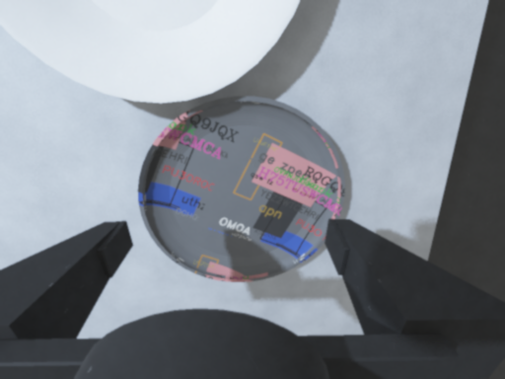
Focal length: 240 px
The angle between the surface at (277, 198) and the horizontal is 0 degrees.
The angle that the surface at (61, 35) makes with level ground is 32 degrees.
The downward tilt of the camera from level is 65 degrees.
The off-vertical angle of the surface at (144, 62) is 58 degrees.
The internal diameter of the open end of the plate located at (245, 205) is 5 in.
